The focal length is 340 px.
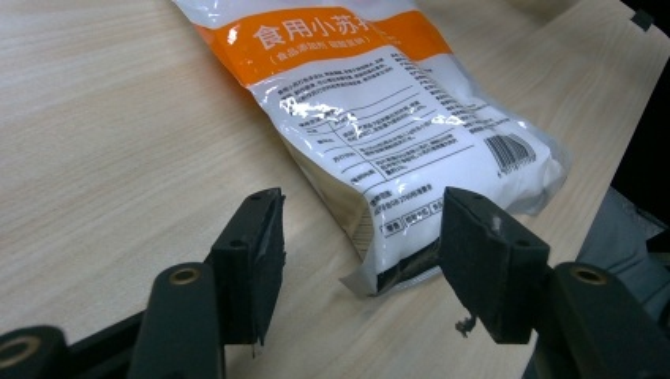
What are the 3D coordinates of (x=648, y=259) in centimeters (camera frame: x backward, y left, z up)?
(-27.9, -25.7, -5.7)

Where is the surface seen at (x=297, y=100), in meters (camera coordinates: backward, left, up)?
(-0.145, 0.016, 0.038)

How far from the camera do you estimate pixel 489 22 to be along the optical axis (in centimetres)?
27.2

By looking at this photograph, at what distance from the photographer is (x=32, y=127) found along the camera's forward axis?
0.391 feet

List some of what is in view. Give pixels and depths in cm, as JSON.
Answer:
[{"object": "pouch", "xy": [380, 101], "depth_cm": 15.4}]

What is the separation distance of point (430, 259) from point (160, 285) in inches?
3.87

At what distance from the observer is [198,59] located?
15.8 centimetres

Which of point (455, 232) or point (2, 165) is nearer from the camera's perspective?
point (455, 232)

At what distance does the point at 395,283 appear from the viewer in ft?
0.411

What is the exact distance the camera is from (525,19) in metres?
0.297

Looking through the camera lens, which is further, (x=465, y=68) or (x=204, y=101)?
(x=465, y=68)

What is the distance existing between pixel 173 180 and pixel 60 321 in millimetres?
53

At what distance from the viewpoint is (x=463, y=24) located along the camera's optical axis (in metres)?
0.256

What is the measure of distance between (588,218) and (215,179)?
200mm

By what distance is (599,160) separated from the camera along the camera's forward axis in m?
0.226

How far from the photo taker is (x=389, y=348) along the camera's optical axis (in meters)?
0.122

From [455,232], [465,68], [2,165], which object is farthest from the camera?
[465,68]

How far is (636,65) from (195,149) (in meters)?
0.410
